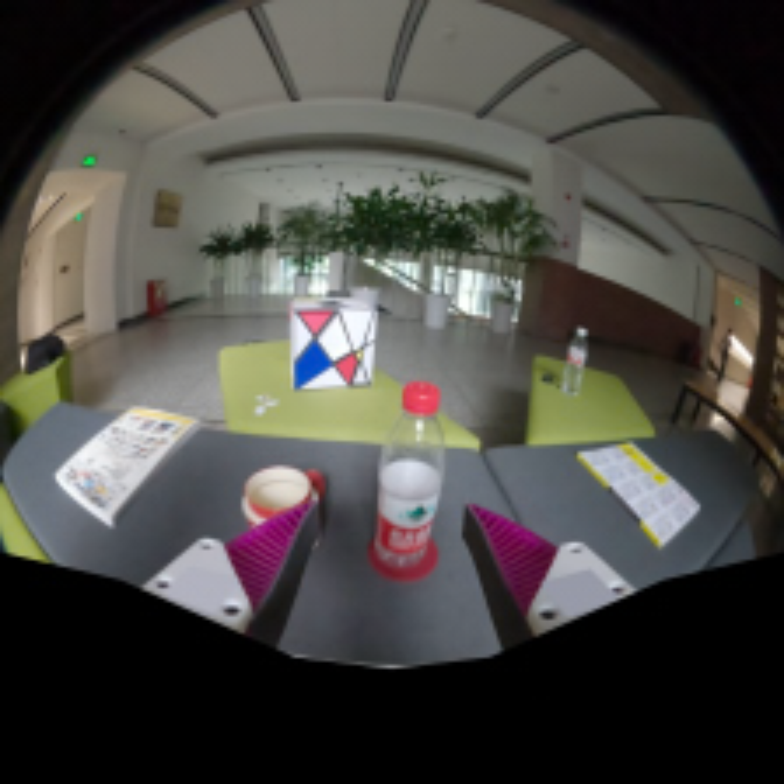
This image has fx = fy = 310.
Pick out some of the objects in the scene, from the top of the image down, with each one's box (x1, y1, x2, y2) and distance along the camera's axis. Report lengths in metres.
green potted plant: [336, 186, 413, 304]; 3.072 m
green potted plant: [472, 189, 556, 332]; 3.258 m
green potted plant: [424, 196, 480, 329]; 3.308 m
green potted plant: [276, 203, 332, 298]; 5.063 m
green potted plant: [238, 224, 276, 298]; 4.927 m
green potted plant: [200, 228, 238, 298]; 4.835 m
red fire extinguisher box: [147, 280, 168, 318]; 3.567 m
colorful geometric paper bag: [290, 298, 378, 388]; 0.744 m
plastic bottle: [564, 326, 588, 396]; 0.903 m
green chair: [220, 340, 480, 452]; 0.670 m
green chair: [525, 357, 654, 444]; 0.835 m
plastic bottle: [371, 382, 444, 581]; 0.265 m
red cup: [242, 466, 326, 525]; 0.354 m
red coaster: [368, 539, 438, 581]; 0.342 m

